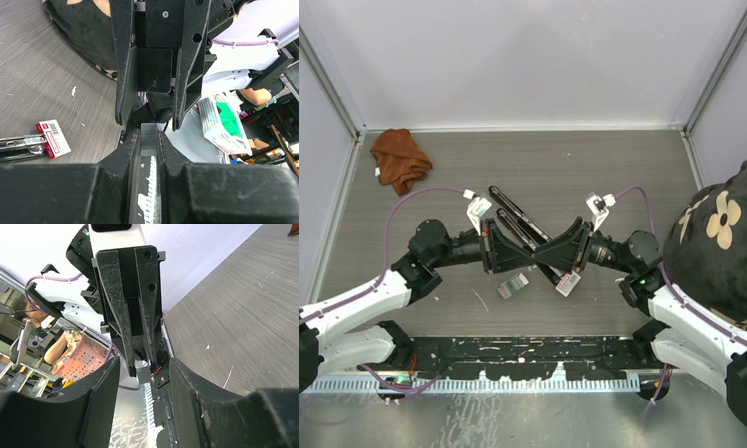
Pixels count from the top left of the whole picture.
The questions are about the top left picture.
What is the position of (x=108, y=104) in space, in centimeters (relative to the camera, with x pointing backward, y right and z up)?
(-49.9, -11.2, 2.2)

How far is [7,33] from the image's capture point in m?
0.393

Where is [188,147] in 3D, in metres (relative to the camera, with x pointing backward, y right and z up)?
(-0.666, 0.139, -0.126)

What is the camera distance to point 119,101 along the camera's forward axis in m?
0.147

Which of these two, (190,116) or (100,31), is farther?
(190,116)

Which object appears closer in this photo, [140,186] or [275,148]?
[140,186]

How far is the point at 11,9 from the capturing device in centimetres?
43.5

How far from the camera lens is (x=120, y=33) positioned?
0.541 feet

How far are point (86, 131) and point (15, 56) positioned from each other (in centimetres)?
21.2

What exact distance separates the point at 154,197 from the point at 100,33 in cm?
42.7

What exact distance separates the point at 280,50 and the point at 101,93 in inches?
16.98

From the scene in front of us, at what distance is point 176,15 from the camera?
17.1cm

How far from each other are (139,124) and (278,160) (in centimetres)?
341.4

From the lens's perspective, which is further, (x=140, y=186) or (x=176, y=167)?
(x=140, y=186)

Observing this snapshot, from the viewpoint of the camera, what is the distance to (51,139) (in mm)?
318

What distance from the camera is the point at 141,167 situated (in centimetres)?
45.8

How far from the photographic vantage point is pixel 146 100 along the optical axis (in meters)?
0.615
